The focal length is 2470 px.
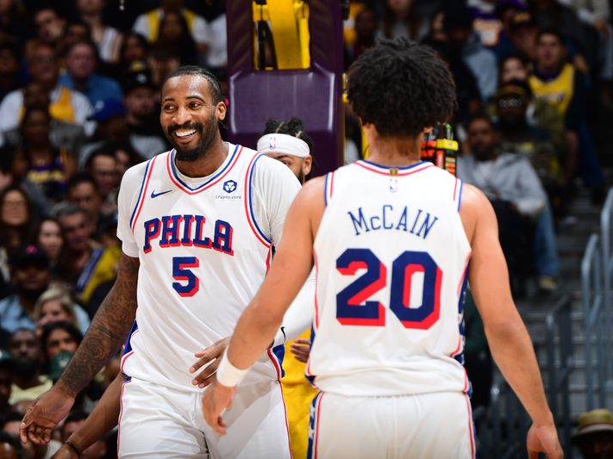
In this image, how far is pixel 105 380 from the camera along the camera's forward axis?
15.7 meters

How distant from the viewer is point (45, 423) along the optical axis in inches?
380

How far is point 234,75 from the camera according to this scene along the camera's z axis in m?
12.7

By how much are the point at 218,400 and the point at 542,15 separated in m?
16.9

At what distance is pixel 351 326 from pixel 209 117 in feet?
6.71

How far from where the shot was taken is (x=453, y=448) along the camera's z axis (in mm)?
7525

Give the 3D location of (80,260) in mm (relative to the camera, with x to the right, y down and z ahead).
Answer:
(-1752, 241, 19118)

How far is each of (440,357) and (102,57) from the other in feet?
56.4

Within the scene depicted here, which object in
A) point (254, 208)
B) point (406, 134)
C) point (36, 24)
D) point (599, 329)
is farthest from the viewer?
point (36, 24)

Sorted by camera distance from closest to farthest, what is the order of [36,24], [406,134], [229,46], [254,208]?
1. [406,134]
2. [254,208]
3. [229,46]
4. [36,24]

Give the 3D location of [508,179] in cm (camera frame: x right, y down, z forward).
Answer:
(159, -39, 1943)

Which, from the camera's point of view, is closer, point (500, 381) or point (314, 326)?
point (314, 326)

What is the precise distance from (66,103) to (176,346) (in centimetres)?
1394

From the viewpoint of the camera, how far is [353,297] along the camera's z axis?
24.6 ft

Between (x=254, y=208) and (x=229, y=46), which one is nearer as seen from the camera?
(x=254, y=208)

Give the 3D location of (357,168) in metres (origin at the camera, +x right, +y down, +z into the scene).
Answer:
(0.16, -0.19, 7.74)

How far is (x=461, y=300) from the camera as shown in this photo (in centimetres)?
768

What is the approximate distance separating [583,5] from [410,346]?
55.9ft

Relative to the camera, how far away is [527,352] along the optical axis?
769 centimetres

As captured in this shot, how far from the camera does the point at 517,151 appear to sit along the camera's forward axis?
20.0m

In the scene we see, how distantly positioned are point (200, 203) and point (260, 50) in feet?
12.2

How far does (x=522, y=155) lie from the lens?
19742 millimetres
